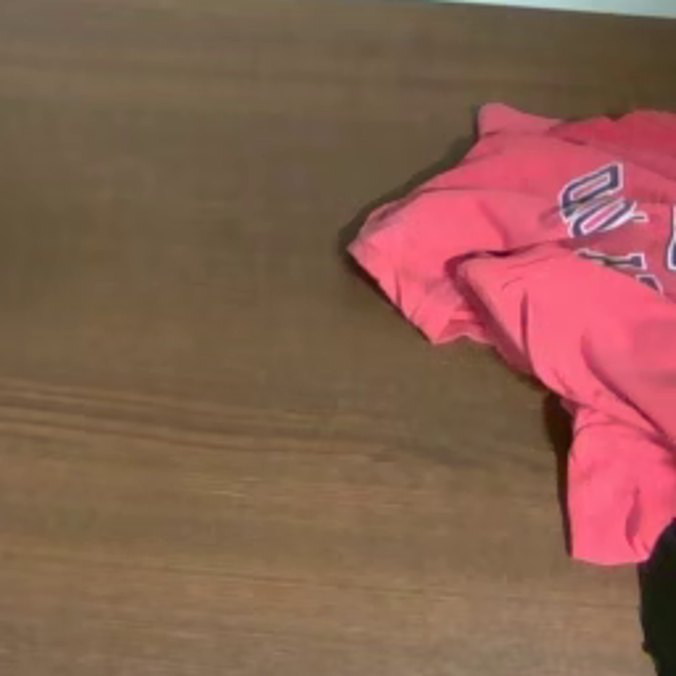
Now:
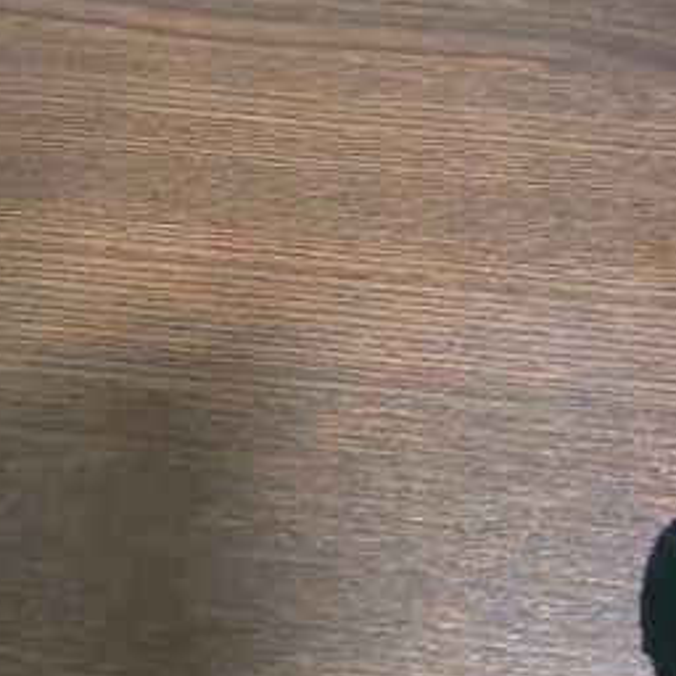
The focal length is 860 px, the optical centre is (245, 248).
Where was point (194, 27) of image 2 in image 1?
[198, 440]
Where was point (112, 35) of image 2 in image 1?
[158, 445]
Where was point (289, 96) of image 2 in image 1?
[244, 480]
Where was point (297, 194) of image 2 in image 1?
[246, 536]
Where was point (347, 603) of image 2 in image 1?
out of view
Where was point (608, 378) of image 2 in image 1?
[383, 630]
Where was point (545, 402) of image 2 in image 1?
[353, 643]
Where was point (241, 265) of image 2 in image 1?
[220, 575]
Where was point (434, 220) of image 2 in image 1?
[310, 549]
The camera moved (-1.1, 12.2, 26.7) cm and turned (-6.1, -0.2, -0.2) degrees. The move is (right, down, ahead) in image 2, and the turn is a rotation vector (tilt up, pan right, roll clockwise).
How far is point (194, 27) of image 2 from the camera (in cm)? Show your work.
In image 1: (198, 440)
Lens distortion: small
Without the rotation = (198, 440) rotated by (6.1, 0.2, 0.2) degrees = (201, 346)
Disparity in y = 346 - 27 = 319 px
Pixels from centre = 346 - 248 = 98 px
Depth = (focal length · move down - pixels from centre · move ahead) / disparity = (860 · 12.2 - 98 · 26.7) / 319 = (10492 - 2616.6) / 319 = 7875.4 / 319 = 24.7 cm
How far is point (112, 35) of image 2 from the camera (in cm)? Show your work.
In image 1: (158, 445)
Lens distortion: small
Without the rotation = (158, 445) rotated by (6.1, 0.2, 0.2) degrees = (162, 350)
Disparity in y = 350 - 35 = 315 px
Pixels from centre = 350 - 248 = 102 px
Depth = (focal length · move down - pixels from centre · move ahead) / disparity = (860 · 12.2 - 102 · 26.7) / 315 = (10492 - 2723.4) / 315 = 7768.6 / 315 = 24.7 cm
